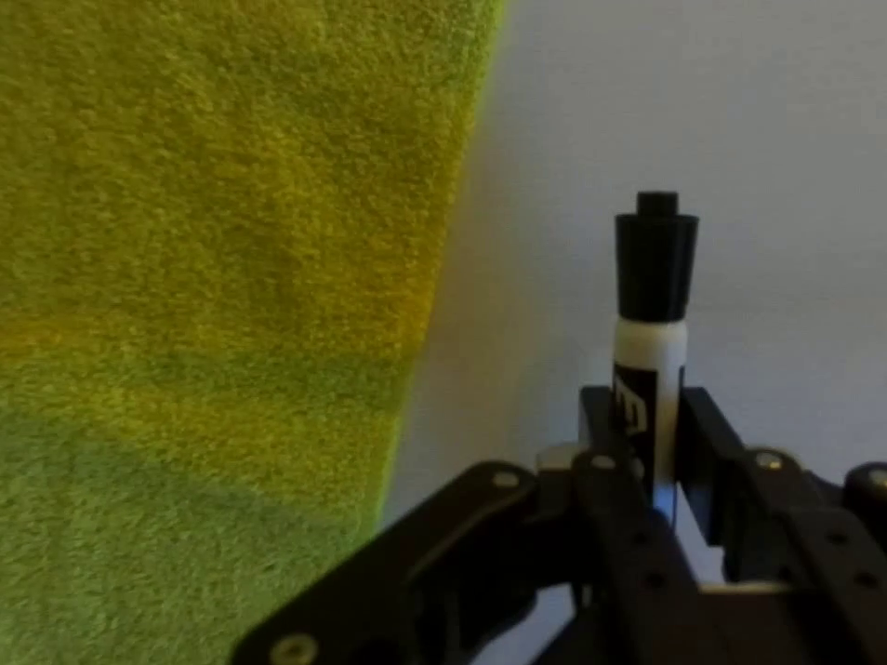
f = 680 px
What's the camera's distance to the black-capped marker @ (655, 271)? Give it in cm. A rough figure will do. 14 cm
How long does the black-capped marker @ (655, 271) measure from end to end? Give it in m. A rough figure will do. 0.06 m
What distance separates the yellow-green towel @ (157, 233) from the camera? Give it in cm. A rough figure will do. 17 cm
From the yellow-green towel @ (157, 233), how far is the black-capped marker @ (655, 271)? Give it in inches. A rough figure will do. 5 in
